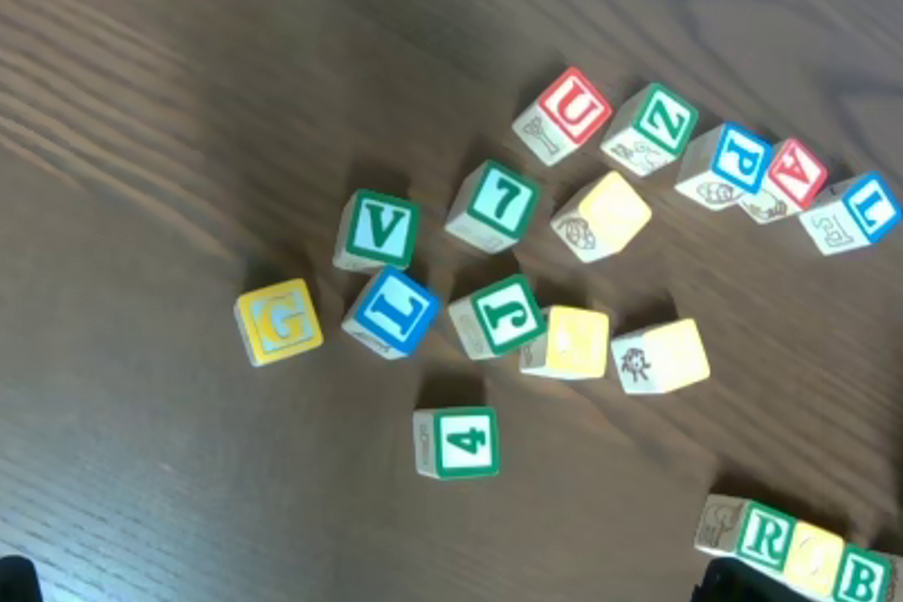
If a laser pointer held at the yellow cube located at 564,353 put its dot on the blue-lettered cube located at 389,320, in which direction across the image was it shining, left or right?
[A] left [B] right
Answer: A
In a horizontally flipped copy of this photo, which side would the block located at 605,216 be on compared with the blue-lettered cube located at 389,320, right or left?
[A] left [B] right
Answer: A
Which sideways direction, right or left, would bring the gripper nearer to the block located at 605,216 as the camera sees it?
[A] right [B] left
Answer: A
